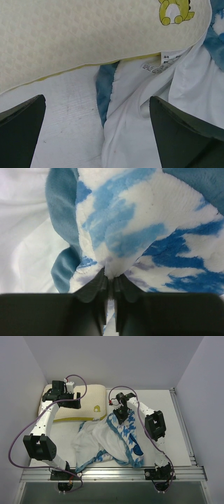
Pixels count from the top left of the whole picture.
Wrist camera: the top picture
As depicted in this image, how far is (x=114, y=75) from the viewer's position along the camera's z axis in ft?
1.112

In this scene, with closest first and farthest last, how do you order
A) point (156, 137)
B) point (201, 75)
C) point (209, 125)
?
point (209, 125) → point (156, 137) → point (201, 75)

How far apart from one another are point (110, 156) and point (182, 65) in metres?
0.211

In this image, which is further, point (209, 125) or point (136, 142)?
point (136, 142)

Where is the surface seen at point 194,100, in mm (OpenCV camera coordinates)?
(151, 30, 353)

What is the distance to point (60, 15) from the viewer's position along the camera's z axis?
9.89 inches

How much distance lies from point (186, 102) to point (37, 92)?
26.9 centimetres

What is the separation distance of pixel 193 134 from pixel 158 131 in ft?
0.167

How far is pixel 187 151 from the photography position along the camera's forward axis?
84 mm

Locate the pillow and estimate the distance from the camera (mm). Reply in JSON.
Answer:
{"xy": [62, 18], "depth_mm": 252}

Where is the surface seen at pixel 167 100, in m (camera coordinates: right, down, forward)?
(0.097, 0.029, 0.338)

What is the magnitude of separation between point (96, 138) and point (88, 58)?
0.176 metres

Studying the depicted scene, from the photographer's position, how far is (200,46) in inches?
13.49

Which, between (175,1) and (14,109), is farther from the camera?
(175,1)

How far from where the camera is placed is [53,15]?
25.0cm

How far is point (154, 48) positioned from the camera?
11.30 inches

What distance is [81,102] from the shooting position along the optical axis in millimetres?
357

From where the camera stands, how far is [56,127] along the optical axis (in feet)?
1.184
